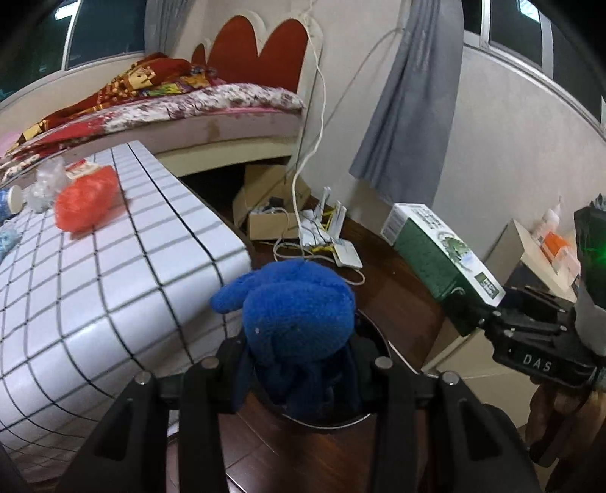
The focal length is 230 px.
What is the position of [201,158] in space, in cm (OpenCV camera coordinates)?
(-31.9, -33.9, 68.8)

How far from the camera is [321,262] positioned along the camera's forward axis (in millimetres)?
852

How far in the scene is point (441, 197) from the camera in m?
0.677

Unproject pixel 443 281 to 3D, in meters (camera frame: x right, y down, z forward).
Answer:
(0.116, 0.018, 0.155)

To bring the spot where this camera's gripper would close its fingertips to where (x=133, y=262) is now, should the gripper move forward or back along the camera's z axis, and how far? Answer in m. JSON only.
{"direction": "forward", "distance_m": 0.021}

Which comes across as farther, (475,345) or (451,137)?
(451,137)

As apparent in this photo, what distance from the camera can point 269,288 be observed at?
0.095m

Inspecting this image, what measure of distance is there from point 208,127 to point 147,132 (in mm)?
210

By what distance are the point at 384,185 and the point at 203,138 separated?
1.961ft

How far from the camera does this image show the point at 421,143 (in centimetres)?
50.6

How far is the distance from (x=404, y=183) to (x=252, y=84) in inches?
26.76

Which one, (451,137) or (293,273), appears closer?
(293,273)

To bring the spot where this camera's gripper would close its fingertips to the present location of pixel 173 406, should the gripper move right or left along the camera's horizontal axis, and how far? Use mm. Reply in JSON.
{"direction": "left", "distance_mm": 45}

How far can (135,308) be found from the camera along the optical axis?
5.08 inches

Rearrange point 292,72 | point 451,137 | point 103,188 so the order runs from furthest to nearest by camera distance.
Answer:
point 292,72, point 451,137, point 103,188

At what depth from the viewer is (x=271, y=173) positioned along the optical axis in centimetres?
100.3

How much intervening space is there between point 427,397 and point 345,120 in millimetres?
981

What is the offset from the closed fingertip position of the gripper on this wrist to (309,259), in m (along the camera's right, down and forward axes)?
(0.052, -0.034, 0.728)

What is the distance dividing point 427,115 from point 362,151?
0.245 meters

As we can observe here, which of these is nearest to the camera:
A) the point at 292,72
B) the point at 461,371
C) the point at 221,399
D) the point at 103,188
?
the point at 221,399

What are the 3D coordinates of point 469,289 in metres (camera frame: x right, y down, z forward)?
(0.129, 0.023, 0.135)

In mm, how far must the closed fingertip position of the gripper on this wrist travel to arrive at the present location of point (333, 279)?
43

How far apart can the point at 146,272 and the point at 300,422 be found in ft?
0.822

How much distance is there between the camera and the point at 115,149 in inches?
14.89

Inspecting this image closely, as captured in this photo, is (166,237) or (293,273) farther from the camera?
(166,237)

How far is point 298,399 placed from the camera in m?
0.093

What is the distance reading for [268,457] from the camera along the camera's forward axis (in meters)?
0.361
